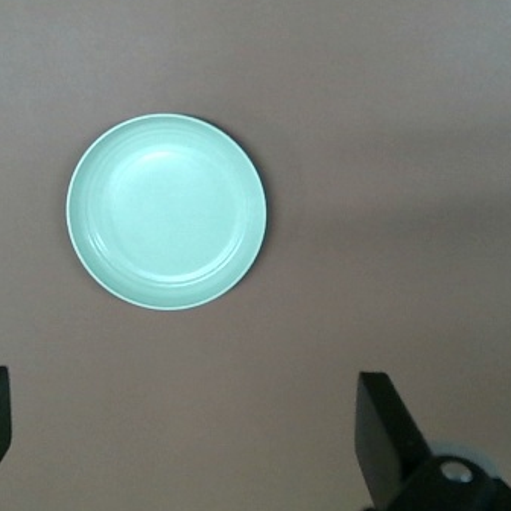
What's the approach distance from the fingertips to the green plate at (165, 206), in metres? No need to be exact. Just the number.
0.44
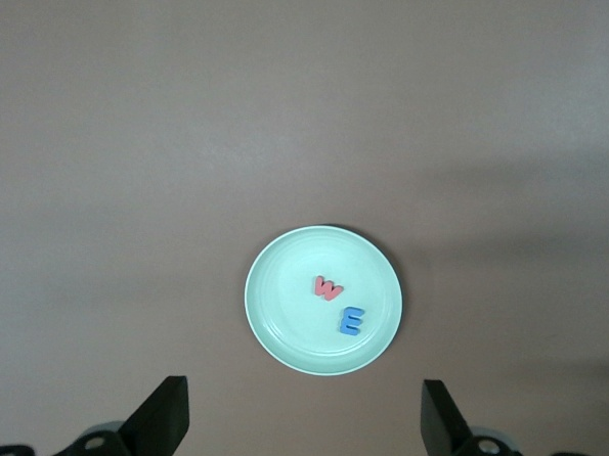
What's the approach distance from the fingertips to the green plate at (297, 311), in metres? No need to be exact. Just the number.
0.36
